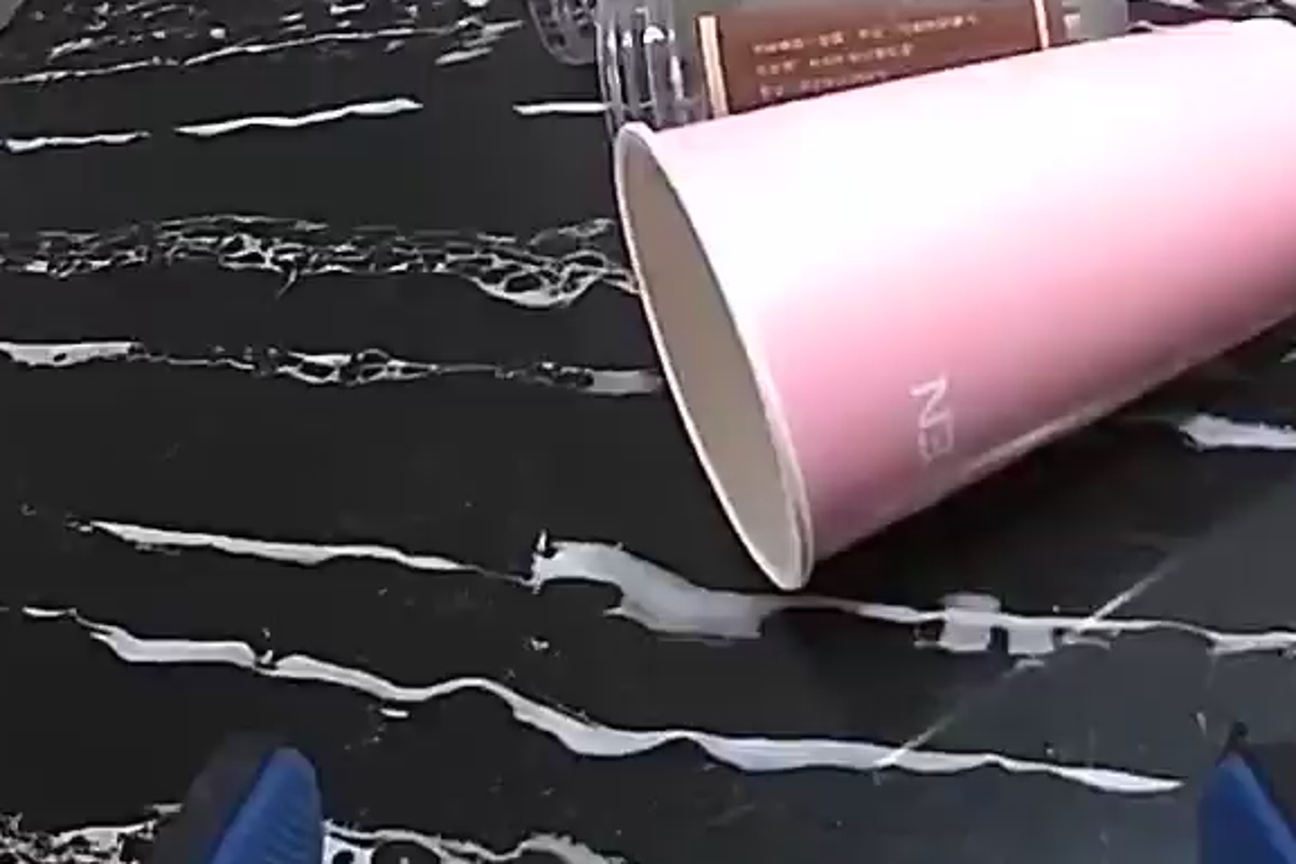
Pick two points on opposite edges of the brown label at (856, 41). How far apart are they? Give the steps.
Actual span ≈ 7.8 cm
Endpoints: (706, 66), (1050, 9)
Span in the image = √((1050 - 706)² + (66 - 9)²) = 349 px
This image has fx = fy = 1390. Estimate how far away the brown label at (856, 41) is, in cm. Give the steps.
Depth = focal length × actual span / span in the image = 1390 × 7.8 / 349 = 31.1 cm
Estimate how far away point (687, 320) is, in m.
0.28
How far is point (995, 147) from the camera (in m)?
0.23
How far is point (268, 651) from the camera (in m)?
0.28
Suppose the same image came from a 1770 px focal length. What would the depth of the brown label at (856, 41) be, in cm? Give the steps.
Depth = focal length × actual span / span in the image = 1770 × 7.8 / 349 = 39.6 cm
